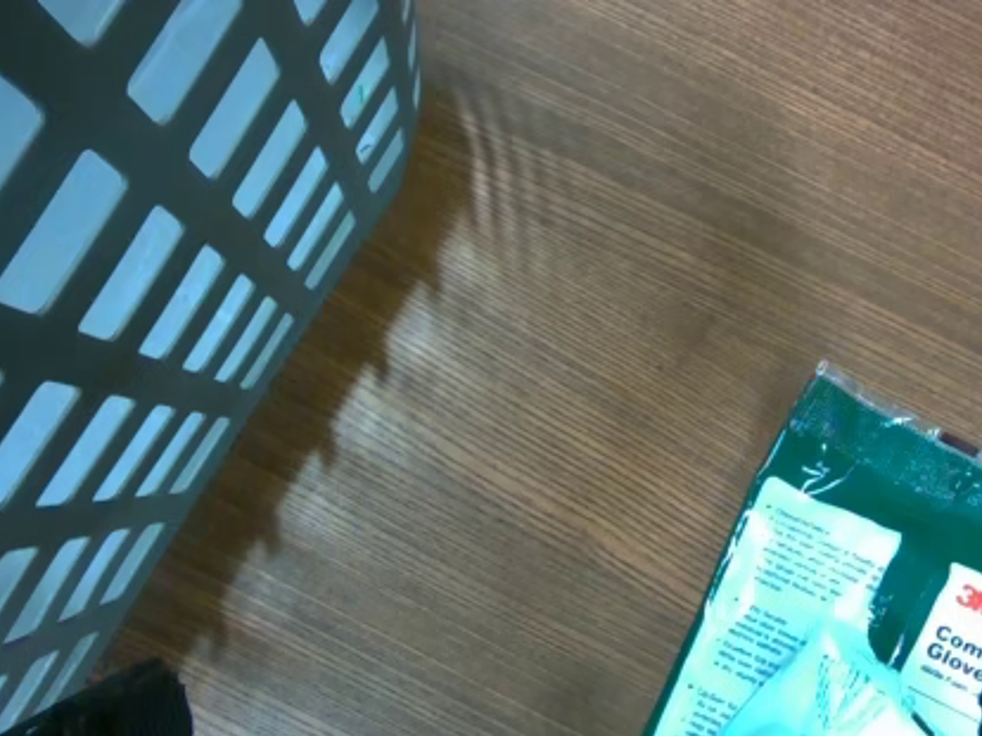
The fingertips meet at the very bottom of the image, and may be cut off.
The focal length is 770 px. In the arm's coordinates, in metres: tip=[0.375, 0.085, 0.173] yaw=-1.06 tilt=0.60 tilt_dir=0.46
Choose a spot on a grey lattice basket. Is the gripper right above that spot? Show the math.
Grey lattice basket: pixel (117, 162)
Going straight down, the gripper lands at: (569, 594)
Error right in the image ≈ -0.073 m
Error up in the image ≈ 0.078 m
Image right, in the arm's axes = (cos(yaw), sin(yaw)) = (cos(-1.06), sin(-1.06)) = (0.489, -0.872)
Image up, in the arm's axes = (-sin(yaw), cos(yaw)) = (0.872, 0.489)
Move = error right * image right + error up * image up = -0.073 * (0.489, -0.872) + 0.078 * (0.872, 0.489) = (0.032, 0.102) m
Target = tip + move = (0.375, 0.085) + (0.032, 0.102) = (0.407, 0.187) m
Length of the move = sqrt(0.032^2 + 0.102^2) = 0.107 m
Lined up (within 0.02 m)? 0.107 >= 0.02, so no
